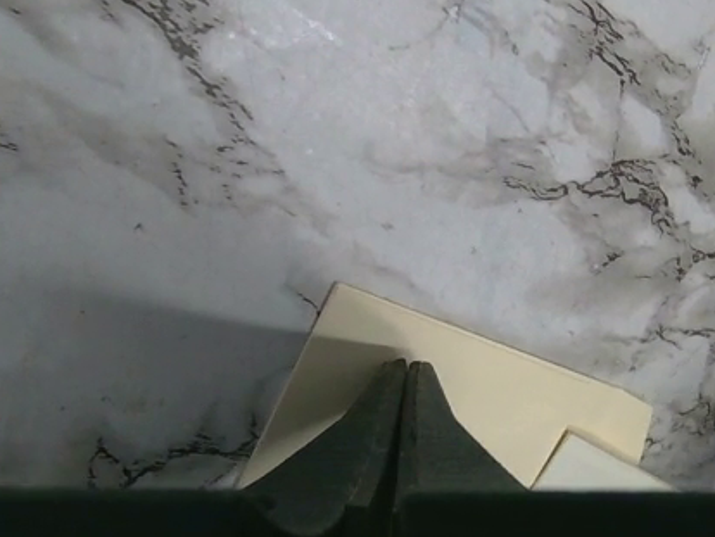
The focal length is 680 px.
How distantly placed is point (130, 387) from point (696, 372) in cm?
18.6

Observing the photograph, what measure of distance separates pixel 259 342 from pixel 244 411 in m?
0.015

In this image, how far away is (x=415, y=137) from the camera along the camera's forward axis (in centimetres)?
13.5

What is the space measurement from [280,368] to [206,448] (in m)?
0.021

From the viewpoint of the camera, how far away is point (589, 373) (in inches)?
7.50

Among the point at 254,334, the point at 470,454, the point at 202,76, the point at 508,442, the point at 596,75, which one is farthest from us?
the point at 508,442

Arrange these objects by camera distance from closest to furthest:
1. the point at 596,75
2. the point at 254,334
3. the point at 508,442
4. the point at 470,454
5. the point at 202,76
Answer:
the point at 470,454
the point at 202,76
the point at 254,334
the point at 596,75
the point at 508,442

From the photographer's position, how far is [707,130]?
0.590 feet

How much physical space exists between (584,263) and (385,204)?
0.066m

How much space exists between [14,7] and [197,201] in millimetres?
37

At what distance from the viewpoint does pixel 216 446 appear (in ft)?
0.449

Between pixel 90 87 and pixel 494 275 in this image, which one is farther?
pixel 494 275

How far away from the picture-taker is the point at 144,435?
12.8 cm

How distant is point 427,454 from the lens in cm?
9.1

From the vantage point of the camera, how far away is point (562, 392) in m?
0.185

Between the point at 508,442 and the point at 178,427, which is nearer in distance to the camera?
the point at 178,427

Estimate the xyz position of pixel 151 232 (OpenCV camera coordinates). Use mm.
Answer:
(-34, -6, 116)

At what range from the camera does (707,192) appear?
0.190m

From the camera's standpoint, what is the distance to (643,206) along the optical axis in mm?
177

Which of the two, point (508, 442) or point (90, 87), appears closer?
point (90, 87)

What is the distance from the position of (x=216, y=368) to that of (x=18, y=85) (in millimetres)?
58

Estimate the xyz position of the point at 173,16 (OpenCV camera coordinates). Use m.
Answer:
(-0.027, -0.038, 0.107)

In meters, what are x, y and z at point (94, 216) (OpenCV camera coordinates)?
(-0.041, -0.008, 0.111)
